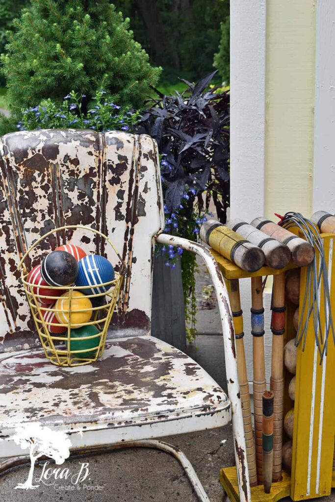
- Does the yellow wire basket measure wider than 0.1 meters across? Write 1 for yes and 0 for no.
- 1
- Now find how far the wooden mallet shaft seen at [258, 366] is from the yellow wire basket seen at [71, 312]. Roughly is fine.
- about 0.5 meters
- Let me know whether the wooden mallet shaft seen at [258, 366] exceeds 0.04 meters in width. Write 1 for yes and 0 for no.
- 0
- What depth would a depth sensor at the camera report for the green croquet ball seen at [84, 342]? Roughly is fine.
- about 2.0 meters
